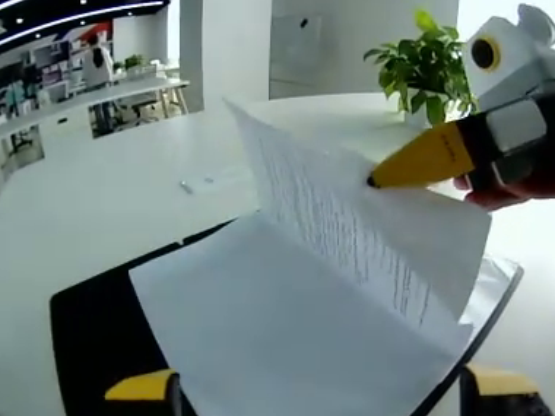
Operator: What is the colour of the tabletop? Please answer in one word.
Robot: White
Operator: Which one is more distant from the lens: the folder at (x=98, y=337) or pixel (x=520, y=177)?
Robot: the folder at (x=98, y=337)
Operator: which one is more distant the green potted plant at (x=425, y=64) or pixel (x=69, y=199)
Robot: the green potted plant at (x=425, y=64)
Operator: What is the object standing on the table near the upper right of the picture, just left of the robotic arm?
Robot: It is a potted plant.
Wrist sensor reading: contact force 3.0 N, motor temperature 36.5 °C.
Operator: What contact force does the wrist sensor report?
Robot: 3.0 N
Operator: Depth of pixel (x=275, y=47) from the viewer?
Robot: 132.9 inches
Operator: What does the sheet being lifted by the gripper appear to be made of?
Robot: Thin white paper
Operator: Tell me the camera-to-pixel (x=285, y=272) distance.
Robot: 12.1 inches
